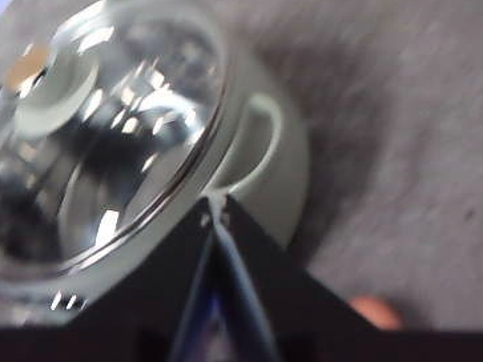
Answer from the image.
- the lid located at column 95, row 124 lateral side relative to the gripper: Left
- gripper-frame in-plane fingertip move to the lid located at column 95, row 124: 10.0 cm to the left and 13.0 cm down
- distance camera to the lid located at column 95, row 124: 49.8 cm
